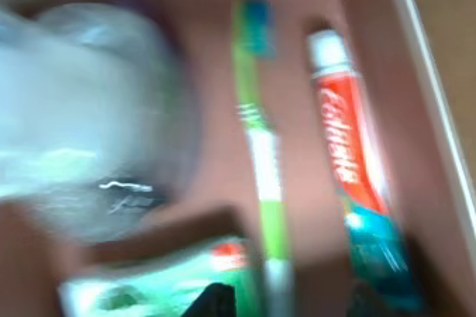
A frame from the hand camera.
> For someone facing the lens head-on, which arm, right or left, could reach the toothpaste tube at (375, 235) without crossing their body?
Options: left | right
left
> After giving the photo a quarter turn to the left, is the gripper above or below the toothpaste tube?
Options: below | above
below
